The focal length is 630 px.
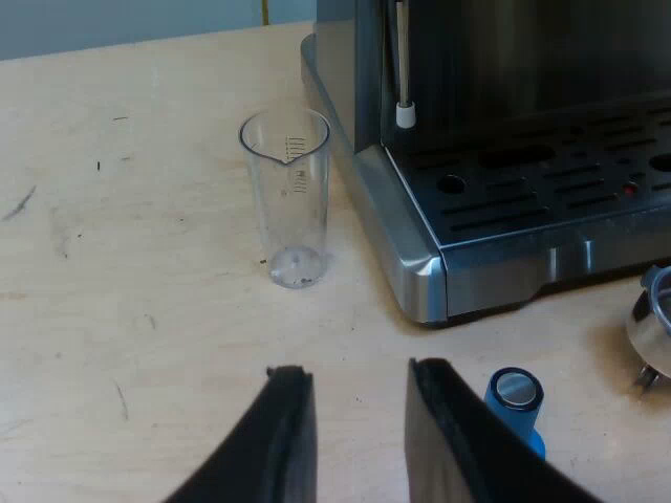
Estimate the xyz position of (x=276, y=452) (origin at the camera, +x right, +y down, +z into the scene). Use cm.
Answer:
(-1.0, 2.6, 9.1)

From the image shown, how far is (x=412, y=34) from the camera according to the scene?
40.4 cm

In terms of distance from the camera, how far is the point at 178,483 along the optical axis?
78mm

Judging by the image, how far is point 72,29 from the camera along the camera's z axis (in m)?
0.820

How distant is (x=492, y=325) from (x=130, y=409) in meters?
0.227

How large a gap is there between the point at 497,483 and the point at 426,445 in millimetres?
33

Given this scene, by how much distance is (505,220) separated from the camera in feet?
1.300

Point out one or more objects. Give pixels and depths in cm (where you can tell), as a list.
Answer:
- clear measuring glass (287,197)
- blue tamper (516,403): 29.6 cm
- holder (652,327): 33.6 cm
- steam wand (403,63): 40.2 cm

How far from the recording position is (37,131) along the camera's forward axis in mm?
564

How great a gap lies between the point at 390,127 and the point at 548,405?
210mm

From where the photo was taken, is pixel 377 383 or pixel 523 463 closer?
pixel 523 463

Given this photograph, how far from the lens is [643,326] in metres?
0.342

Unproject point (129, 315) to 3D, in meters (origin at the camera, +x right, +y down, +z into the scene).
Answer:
(-0.141, 0.032, 0.419)

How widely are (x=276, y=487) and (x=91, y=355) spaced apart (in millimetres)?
343

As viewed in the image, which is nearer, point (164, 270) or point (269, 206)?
point (269, 206)

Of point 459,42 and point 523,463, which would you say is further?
point 459,42

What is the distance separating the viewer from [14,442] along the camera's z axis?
356 millimetres

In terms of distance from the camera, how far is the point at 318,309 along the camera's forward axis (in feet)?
1.381
